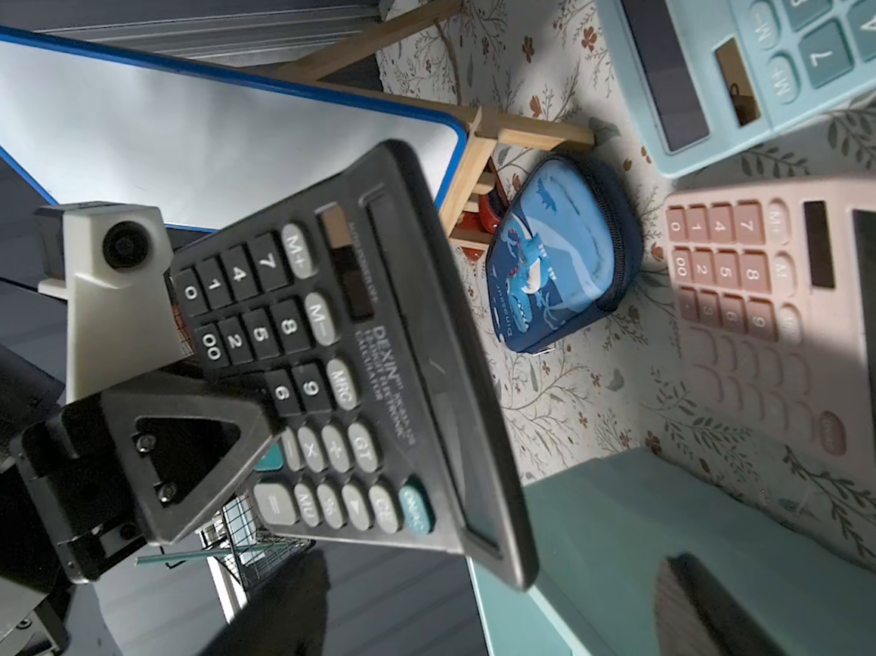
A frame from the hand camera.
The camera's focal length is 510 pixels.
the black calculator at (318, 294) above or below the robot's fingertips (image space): Above.
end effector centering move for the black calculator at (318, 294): 52mm to the left; 22mm up.
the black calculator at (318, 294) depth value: 145mm.
